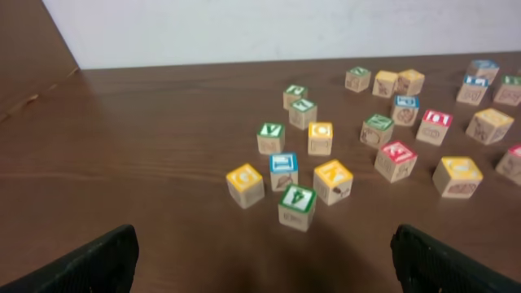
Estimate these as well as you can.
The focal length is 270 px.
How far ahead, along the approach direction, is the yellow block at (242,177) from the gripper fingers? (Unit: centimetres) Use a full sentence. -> To be level with the yellow block at (242,177), the gripper must still advance 16.9 centimetres.
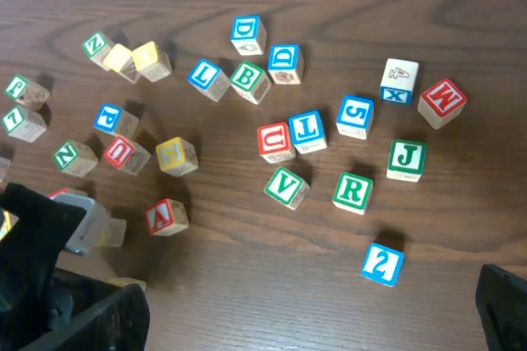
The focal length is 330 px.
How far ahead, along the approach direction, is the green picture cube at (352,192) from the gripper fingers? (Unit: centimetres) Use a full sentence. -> To be level with the green picture cube at (352,192), the gripper must still advance 19.8 centimetres.
